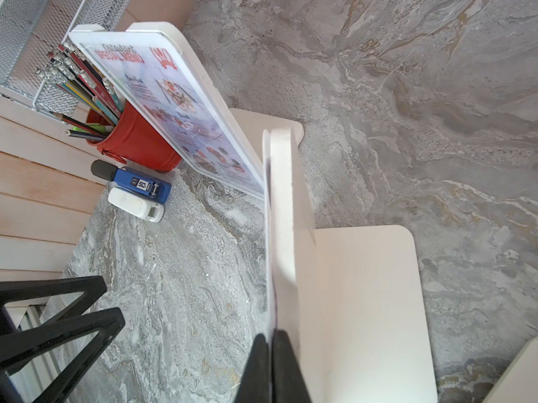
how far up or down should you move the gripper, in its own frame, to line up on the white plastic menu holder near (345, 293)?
12.4 cm down
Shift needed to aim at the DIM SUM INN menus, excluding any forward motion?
10.6 cm left, 7.8 cm up
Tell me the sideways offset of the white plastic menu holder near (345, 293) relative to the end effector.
6.7 cm right
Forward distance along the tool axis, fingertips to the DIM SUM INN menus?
17.4 cm
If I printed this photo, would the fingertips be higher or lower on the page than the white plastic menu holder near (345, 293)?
lower
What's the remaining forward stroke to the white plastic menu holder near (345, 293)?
14.7 cm
